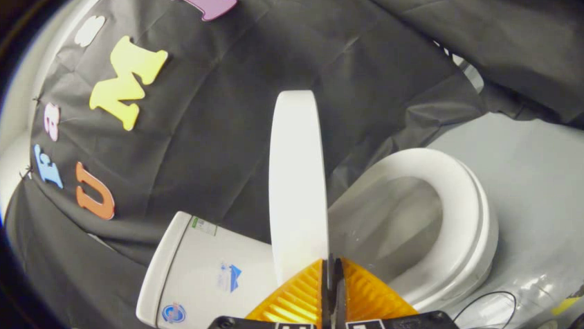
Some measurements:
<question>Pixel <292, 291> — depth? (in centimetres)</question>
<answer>roughly 9.9 centimetres</answer>
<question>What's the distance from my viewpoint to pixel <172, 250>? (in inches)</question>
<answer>roughly 16.3 inches</answer>
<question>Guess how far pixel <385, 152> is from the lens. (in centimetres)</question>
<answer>roughly 97.7 centimetres</answer>
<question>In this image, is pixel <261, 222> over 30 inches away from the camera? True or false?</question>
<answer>true</answer>
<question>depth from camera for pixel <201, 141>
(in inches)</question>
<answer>roughly 35.3 inches</answer>
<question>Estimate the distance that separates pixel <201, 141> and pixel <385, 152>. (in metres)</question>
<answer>roughly 0.830 metres</answer>
